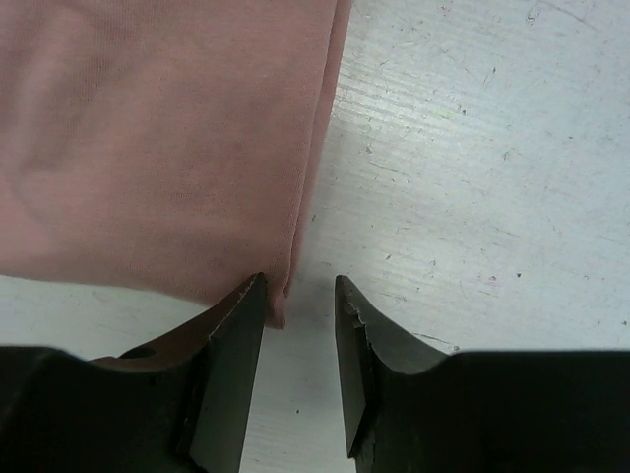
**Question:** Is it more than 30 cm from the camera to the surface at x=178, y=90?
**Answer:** no

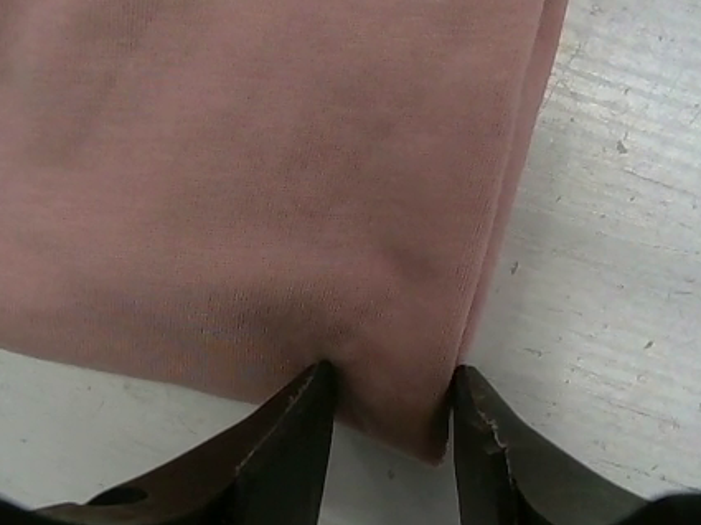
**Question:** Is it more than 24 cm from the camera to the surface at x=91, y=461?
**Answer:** no

